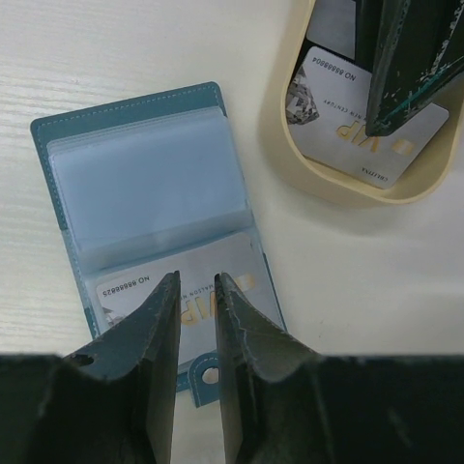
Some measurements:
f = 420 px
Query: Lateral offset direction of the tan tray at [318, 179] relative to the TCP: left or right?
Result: Relative to the gripper, the tan tray at [318, 179] is on the right.
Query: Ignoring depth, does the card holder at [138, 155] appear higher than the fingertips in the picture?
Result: Yep.
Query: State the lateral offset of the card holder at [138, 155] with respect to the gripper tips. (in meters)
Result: To be in line with the card holder at [138, 155], the fingertips should slide 0.03m to the left.
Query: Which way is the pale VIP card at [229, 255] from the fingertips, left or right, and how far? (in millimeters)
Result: I need to move sideways to line up with the pale VIP card at [229, 255], and the move is 17mm to the right.
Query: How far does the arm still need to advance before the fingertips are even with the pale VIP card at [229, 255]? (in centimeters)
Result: Measured along the approach axis, the fingertips are short of the pale VIP card at [229, 255] by 5cm.
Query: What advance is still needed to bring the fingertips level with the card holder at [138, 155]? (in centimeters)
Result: The remaining forward travel before the fingers are even with the card holder at [138, 155] is 9cm.
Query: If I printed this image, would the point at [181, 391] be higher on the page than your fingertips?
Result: Nope.
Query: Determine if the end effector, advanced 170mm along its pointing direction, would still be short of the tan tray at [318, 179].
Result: Nope.
